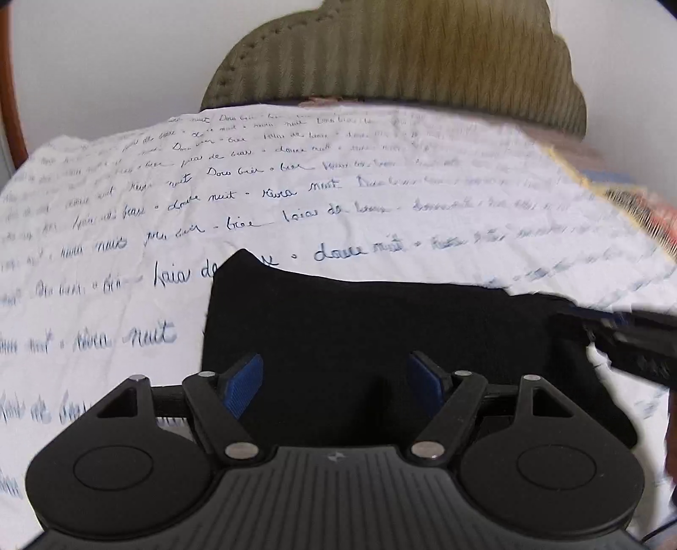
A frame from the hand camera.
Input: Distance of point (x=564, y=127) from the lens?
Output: Around 50 inches.
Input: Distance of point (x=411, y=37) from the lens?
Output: Around 34 inches.
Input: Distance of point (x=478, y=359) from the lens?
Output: Around 8 inches.
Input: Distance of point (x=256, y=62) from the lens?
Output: Around 32 inches.
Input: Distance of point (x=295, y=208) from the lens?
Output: Around 13 inches.
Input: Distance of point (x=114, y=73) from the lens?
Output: Around 27 inches.
